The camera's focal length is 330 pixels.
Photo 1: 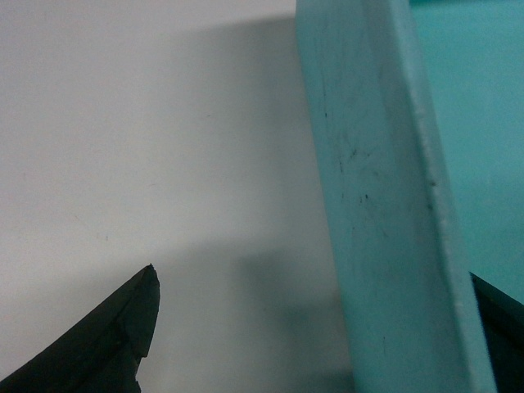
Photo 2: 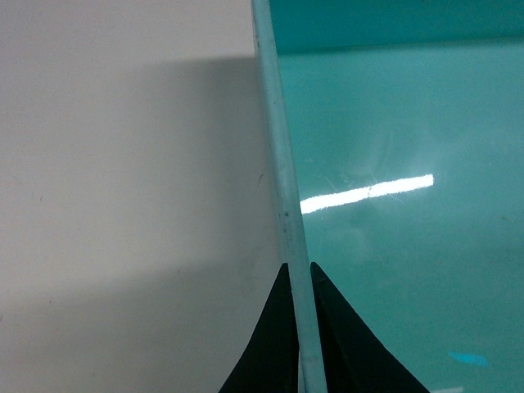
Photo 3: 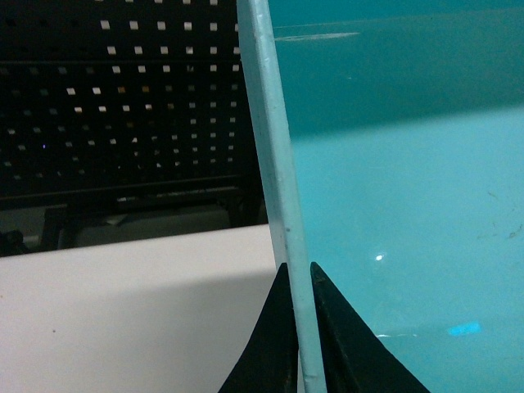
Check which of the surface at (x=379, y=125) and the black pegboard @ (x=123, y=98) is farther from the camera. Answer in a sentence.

Ranking the surface at (x=379, y=125) and the black pegboard @ (x=123, y=98) by depth, the farther comes out as the black pegboard @ (x=123, y=98).

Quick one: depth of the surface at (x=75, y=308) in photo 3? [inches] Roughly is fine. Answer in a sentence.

Seen from the camera, the surface at (x=75, y=308) in photo 3 lies at a depth of 14 inches.

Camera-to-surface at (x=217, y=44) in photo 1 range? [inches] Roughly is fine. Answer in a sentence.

The distance from the camera to the surface at (x=217, y=44) in photo 1 comes out to 6 inches.

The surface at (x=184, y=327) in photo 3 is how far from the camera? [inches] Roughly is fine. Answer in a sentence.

From where the picture was taken, the surface at (x=184, y=327) in photo 3 is about 14 inches away.

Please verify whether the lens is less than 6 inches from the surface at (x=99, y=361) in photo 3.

No.

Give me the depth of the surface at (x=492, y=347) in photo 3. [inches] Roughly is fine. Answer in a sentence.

The surface at (x=492, y=347) in photo 3 lies at roughly 7 inches from the camera.

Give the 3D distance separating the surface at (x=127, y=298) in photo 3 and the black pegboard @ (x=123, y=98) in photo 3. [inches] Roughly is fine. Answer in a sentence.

The actual distance between the surface at (x=127, y=298) in photo 3 and the black pegboard @ (x=123, y=98) in photo 3 is close to 13 inches.

